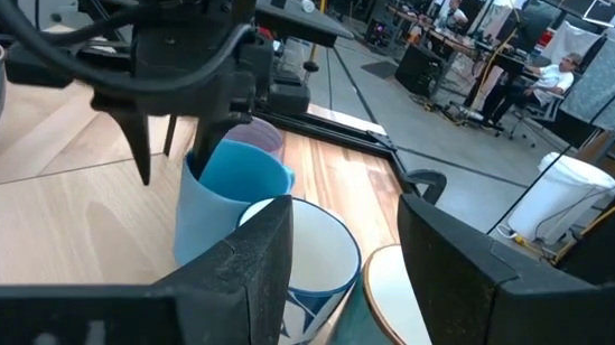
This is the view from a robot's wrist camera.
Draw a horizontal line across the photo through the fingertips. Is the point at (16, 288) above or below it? The point at (16, 288) appears below the fingertips in the photo.
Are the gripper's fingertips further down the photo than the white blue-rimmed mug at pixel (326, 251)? Nope.
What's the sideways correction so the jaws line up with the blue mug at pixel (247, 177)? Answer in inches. The sideways correction needed to align the end effector with the blue mug at pixel (247, 177) is 3.0 in to the left.
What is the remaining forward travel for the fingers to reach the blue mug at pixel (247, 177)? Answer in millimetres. To be level with the blue mug at pixel (247, 177), the gripper must still advance 214 mm.
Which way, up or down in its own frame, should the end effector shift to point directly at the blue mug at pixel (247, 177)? For pointing at the blue mug at pixel (247, 177), the required vertical shift in the tool frame is down.
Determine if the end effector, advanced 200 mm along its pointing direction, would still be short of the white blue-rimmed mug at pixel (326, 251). Nope
